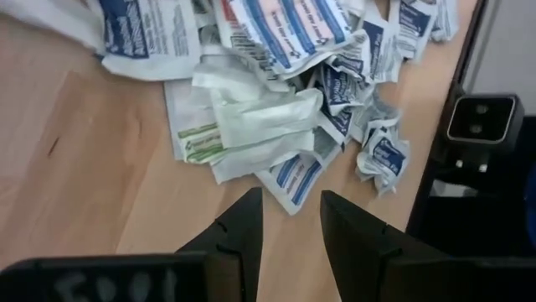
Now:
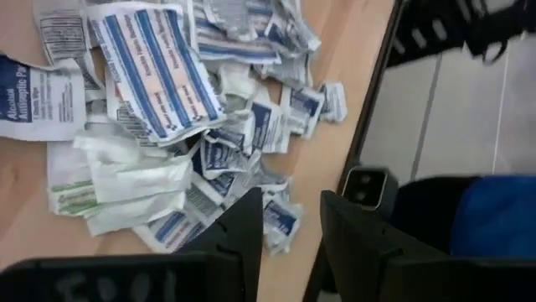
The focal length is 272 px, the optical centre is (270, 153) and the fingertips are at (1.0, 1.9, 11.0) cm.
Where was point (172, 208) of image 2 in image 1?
[296, 150]
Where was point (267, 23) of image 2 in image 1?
out of view
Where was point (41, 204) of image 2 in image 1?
[168, 152]
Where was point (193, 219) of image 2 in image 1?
[308, 161]
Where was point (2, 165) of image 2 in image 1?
[127, 111]
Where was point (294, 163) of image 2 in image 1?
[401, 94]
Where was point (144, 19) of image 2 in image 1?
out of view
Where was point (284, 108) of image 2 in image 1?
[393, 27]
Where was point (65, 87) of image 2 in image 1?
[175, 11]
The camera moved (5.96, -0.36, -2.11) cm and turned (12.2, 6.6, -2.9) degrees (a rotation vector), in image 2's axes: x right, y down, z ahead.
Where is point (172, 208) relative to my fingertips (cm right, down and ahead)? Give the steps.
Same point in image 1: (296, 150)
Lens distortion: small
With the camera's turn undone = (296, 150) rotated by (-12.2, -6.6, 2.9) degrees = (263, 209)
Parallax in x = 263 - 172 = 91 px
Pixels from centre = 263 - 270 = -7 px
Depth = (focal length * move right - pixels from centre * move ahead) / parallax = (272 * 5.96 - (-7) * (-2.11)) / 91 = (1621.12 - 14.77) / 91 = 1606.35 / 91 = 17.7 cm
Right of the camera = (x - centre x) * depth / focal length = (172 - 270) * 17.7 / 272 = -6.4 cm
Down from the camera = (y - centre y) * depth / focal length = (208 - 153) * 17.7 / 272 = 3.6 cm
From the fingertips = (right, down, depth) - fingertips = (-6.4, 3.6, 17.7) - (1.0, 1.9, 11.0) = (-7.4, 1.7, 6.7) cm
Between the fingers? no
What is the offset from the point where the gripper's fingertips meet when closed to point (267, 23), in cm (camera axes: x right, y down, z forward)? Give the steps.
Same point in image 1: out of view, so can't triangulate
Estimated depth ~ 23.0 cm
Right of the camera = (x - centre x) * depth / focal length = (267 - 270) * 23.0 / 272 = -0.3 cm
Down from the camera = (y - centre y) * depth / focal length = (23 - 153) * 23.0 / 272 = -11.0 cm
From the fingertips = (right, down, depth) - fingertips = (-0.3, -11.0, 23.0) - (1.0, 1.9, 11.0) = (-1.3, -12.9, 12.0) cm
Between the fingers? no
